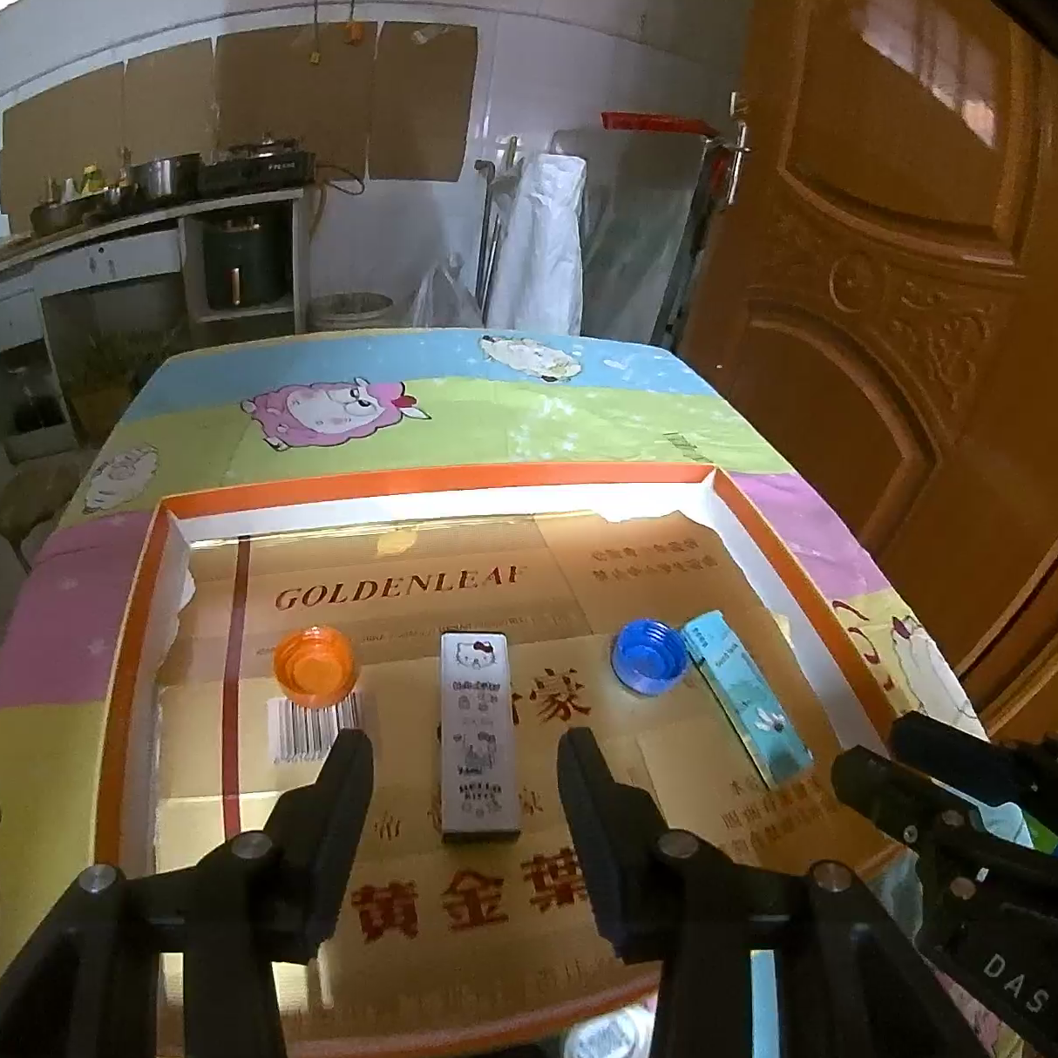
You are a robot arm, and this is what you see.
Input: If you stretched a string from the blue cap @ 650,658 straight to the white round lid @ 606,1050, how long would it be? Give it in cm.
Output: 15.0
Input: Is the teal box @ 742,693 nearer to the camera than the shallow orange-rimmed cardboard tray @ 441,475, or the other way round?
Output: teal box
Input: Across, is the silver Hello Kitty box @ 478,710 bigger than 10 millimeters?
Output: yes
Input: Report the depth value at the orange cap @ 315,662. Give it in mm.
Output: 189
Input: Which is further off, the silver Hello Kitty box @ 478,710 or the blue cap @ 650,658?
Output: blue cap
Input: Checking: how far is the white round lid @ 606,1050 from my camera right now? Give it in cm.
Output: 11.3
